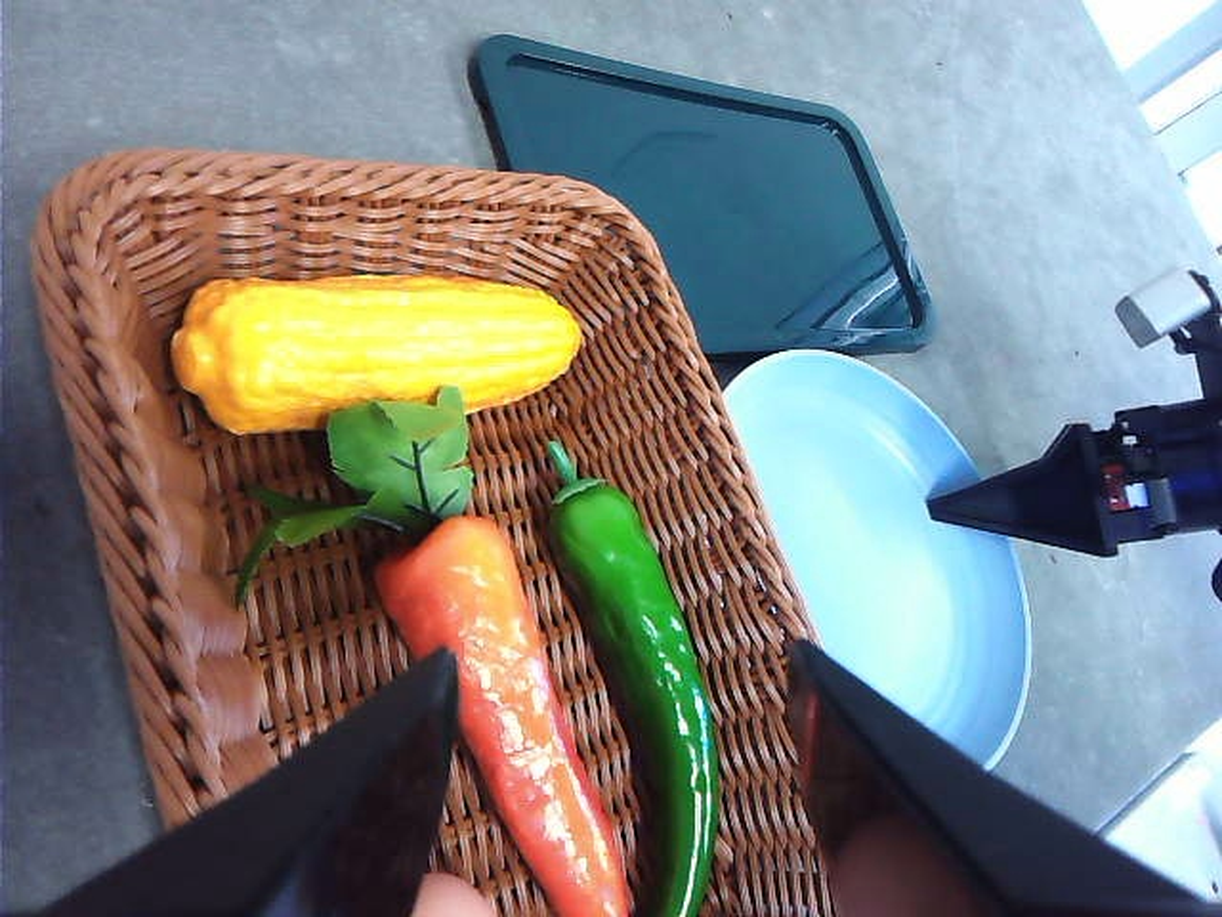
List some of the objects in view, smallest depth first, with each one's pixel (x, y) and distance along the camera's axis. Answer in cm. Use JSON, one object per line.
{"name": "brown wicker basket", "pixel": [222, 692], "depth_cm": 20.5}
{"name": "yellow corn cob", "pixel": [260, 356], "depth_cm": 23.0}
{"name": "orange carrot", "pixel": [461, 591], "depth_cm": 24.5}
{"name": "green chili pepper", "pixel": [632, 616], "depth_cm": 28.8}
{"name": "light blue plate", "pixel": [844, 459], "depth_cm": 43.9}
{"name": "dark green tray", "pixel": [774, 222], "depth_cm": 47.5}

